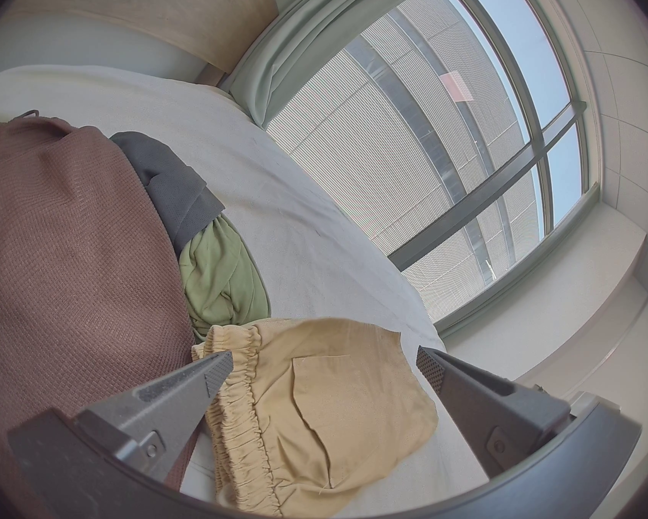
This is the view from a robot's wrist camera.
the spot at 387,162 camera range - 112 centimetres
the spot at 310,380 depth value - 18 centimetres
3D distance between the spot at 399,178 and the spot at 157,329 - 136 centimetres
